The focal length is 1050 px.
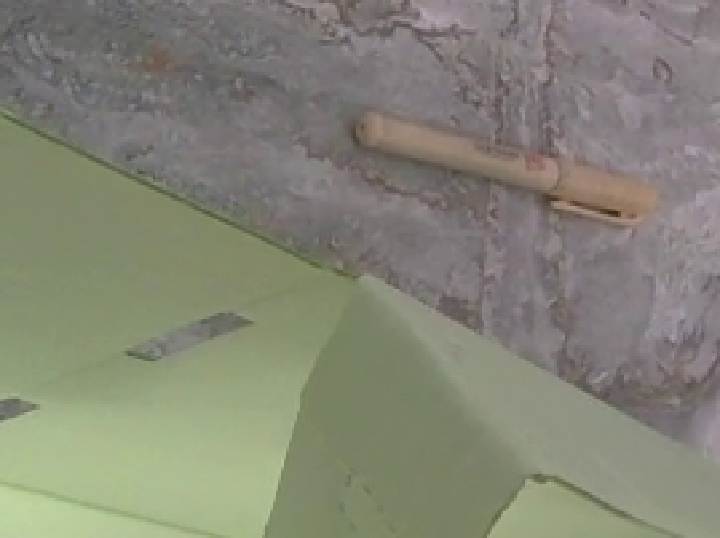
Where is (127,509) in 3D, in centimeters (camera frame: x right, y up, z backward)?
(-4.3, -4.5, -21.0)

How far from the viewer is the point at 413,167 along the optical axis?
0.326 m

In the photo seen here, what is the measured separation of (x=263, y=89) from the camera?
0.966 ft

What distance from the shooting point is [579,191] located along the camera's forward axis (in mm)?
362

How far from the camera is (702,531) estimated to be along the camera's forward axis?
12.2cm

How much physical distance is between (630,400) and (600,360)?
21 mm

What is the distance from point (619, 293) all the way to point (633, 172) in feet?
0.172

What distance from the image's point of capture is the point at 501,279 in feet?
1.122

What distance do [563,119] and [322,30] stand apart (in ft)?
0.359

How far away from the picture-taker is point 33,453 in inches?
7.21

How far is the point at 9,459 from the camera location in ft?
0.610

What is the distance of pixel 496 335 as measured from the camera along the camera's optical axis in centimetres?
33.5

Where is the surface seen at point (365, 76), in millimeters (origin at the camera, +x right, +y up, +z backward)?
(2, 58, -320)

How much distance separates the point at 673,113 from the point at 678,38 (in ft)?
0.125

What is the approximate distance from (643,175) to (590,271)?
5.9cm

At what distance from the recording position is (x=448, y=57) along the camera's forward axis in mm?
345

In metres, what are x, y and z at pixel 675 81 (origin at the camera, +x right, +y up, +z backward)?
(0.136, 0.081, -0.438)

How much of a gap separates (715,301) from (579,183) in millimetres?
107
